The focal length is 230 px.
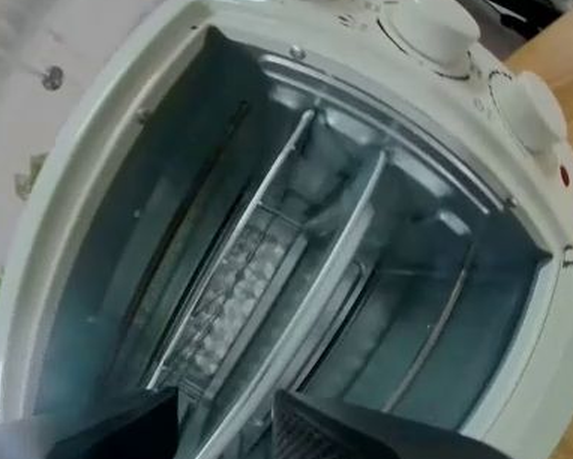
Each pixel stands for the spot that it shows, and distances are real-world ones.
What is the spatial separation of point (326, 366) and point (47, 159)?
0.344m

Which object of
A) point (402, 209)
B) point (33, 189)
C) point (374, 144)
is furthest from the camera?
point (402, 209)

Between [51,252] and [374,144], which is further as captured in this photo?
[374,144]

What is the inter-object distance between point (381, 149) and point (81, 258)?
0.155 meters

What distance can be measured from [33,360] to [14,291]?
0.120ft

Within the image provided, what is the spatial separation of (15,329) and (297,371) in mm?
325

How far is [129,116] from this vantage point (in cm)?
7.4

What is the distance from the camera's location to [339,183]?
0.179 m

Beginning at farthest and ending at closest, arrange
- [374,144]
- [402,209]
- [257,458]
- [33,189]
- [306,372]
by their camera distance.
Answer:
[306,372] > [257,458] > [402,209] > [374,144] > [33,189]

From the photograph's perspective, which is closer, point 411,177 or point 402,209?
point 411,177

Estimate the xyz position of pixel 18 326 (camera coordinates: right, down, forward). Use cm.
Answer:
(-11.3, 3.6, 4.8)

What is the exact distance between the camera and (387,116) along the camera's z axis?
0.102 meters

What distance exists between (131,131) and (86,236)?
0.047m

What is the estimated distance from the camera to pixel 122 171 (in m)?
0.080

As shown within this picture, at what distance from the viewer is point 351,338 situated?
0.910 ft

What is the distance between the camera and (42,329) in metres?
0.055

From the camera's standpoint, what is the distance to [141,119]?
0.078m

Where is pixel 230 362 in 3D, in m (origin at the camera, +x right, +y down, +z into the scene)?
(-0.073, 0.187, 0.278)

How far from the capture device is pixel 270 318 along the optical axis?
297 millimetres

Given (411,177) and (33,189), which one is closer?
(33,189)

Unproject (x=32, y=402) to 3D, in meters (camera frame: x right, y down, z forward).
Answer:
(-0.130, 0.086, 0.047)

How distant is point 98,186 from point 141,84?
0.045 meters

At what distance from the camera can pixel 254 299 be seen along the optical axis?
0.296 meters
